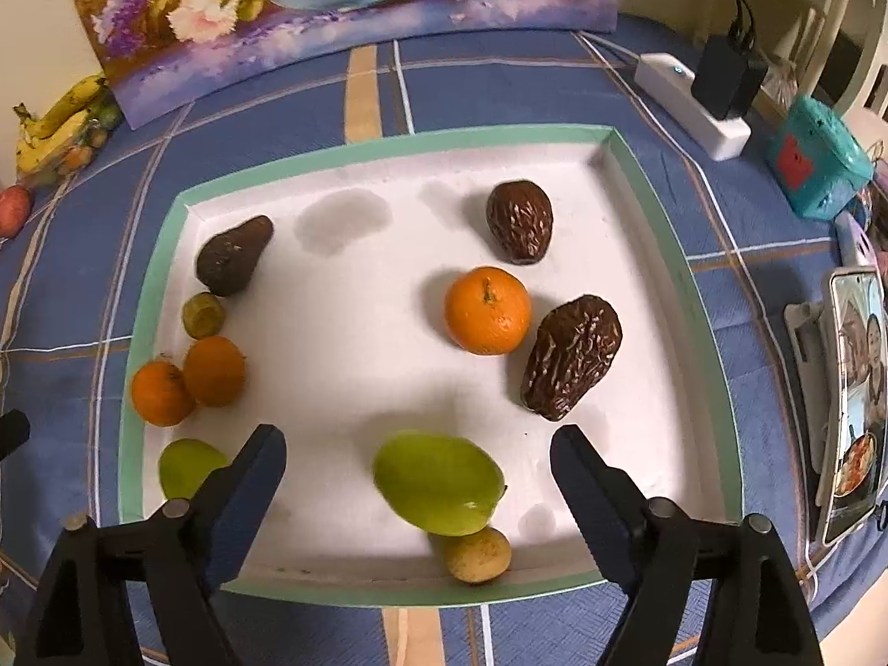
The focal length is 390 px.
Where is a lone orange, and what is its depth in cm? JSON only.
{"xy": [488, 311], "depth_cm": 15.5}
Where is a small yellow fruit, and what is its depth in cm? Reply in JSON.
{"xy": [477, 554], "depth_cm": 12.7}
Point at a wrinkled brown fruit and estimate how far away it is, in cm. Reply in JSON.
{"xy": [571, 357], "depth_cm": 14.5}
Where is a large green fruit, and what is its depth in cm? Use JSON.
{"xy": [439, 482], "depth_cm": 12.4}
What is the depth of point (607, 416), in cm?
16.0
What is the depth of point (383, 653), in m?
0.129
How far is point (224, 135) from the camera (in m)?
0.281
